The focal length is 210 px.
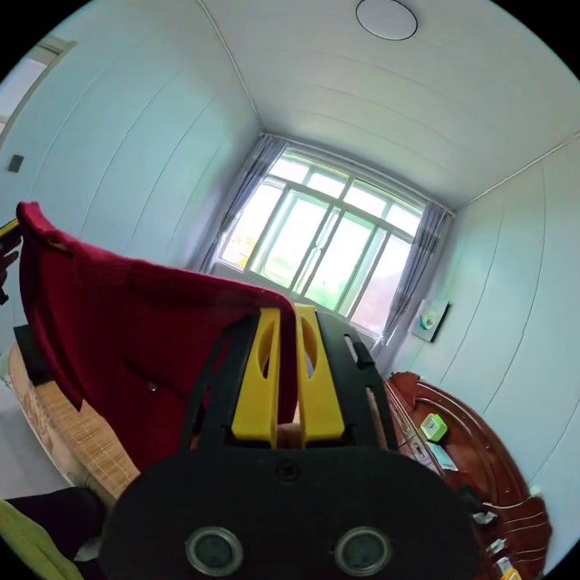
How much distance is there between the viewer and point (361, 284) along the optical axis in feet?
9.500

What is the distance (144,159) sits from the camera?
154.7 centimetres

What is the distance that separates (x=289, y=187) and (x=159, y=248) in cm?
207.4

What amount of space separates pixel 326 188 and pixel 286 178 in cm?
63.6

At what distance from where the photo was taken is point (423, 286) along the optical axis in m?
2.607

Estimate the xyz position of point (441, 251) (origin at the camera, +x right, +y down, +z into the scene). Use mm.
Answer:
(2235, -627, 2561)

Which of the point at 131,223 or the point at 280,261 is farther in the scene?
the point at 280,261

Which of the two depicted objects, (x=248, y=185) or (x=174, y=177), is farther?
(x=248, y=185)

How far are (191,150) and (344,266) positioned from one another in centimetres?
255.0

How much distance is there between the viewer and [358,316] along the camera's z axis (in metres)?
2.865

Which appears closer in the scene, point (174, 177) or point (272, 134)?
point (174, 177)

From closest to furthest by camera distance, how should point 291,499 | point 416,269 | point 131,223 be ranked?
point 291,499
point 131,223
point 416,269

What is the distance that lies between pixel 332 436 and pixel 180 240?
10.202ft

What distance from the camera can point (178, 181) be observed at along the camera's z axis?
2109 mm

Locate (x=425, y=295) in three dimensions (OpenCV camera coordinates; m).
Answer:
(1.929, 0.032, 2.568)

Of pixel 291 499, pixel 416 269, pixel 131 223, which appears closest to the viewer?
pixel 291 499

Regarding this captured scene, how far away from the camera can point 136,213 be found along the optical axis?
178.5cm

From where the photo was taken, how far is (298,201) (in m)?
3.064

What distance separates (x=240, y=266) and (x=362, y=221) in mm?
1987

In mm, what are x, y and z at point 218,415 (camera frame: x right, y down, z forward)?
(-25, 42, 59)

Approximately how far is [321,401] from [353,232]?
3158 millimetres

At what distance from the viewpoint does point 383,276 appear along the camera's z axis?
2828 millimetres

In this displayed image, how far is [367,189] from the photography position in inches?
114.21
